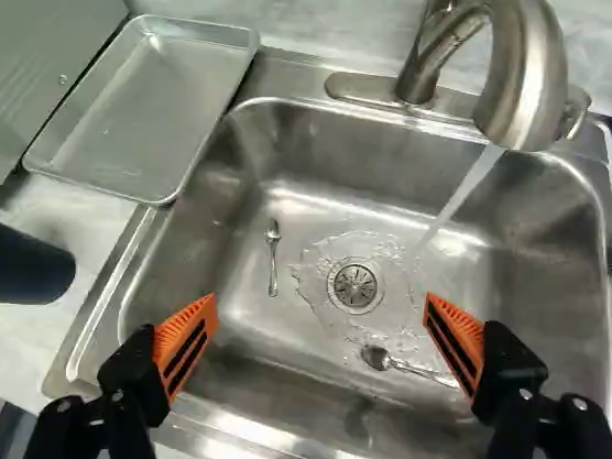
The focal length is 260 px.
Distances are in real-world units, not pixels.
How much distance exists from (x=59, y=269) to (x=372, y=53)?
52.5cm

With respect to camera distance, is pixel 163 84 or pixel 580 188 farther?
pixel 163 84

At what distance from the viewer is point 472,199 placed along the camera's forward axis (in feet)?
1.493

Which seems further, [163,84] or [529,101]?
[163,84]

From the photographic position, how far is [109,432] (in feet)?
0.300

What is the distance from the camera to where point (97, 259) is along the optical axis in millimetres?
330

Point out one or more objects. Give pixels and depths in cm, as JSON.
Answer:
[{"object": "shallow metal tray", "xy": [138, 107], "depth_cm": 41.9}, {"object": "sink", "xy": [319, 201], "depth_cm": 56.2}, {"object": "faucet", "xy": [528, 65], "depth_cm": 15.0}]

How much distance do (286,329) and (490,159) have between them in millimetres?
422

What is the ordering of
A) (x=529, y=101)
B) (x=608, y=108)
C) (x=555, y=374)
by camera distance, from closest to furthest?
(x=529, y=101) < (x=555, y=374) < (x=608, y=108)

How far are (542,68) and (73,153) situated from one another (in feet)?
1.729

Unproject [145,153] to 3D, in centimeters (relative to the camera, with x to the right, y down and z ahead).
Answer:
(-22.4, -10.6, 38.2)

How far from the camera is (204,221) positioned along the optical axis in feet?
1.356

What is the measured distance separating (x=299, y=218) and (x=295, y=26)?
328 mm

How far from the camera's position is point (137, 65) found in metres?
0.455

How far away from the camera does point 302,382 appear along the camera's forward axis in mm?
436

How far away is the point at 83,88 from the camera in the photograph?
40.7 cm

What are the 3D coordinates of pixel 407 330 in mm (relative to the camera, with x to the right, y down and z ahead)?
(190, 189, 473)

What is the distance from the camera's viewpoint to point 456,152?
39.3cm
